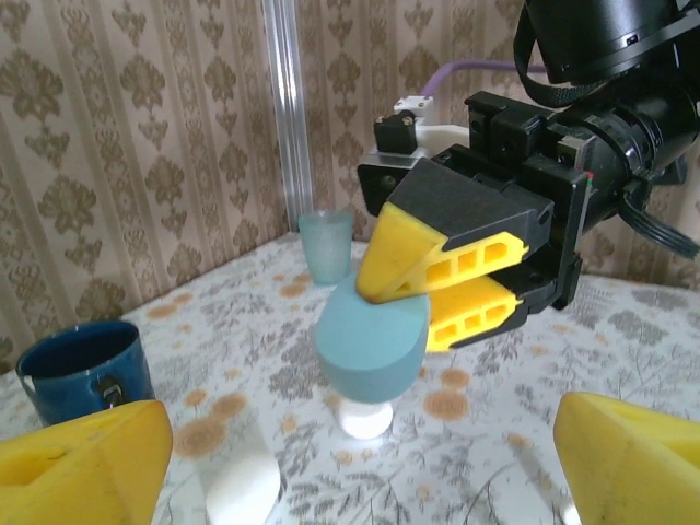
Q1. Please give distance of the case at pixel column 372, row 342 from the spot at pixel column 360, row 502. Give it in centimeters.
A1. 20.7

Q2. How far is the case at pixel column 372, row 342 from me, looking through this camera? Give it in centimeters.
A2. 15.2

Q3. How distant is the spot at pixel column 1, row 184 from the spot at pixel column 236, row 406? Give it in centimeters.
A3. 35.4

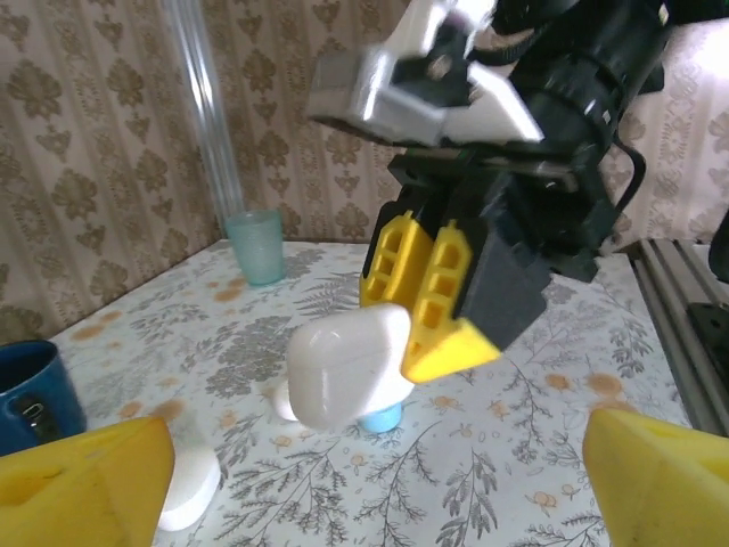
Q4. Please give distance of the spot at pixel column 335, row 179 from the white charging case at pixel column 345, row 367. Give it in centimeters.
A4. 67.0

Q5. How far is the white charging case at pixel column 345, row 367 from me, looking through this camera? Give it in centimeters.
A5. 16.5

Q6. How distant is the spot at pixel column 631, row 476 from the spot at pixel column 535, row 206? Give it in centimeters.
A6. 12.2

